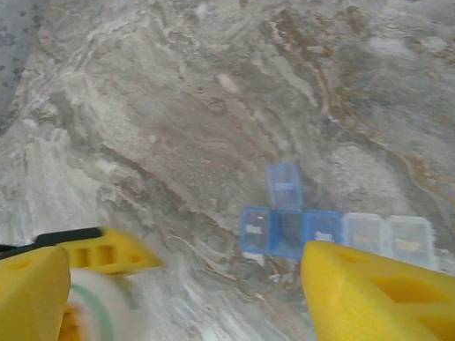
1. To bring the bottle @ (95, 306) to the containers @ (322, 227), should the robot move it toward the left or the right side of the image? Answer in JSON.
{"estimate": "right"}
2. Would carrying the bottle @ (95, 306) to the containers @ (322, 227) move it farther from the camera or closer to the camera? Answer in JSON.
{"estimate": "farther"}
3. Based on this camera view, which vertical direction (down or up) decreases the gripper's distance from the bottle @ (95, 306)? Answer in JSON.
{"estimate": "down"}
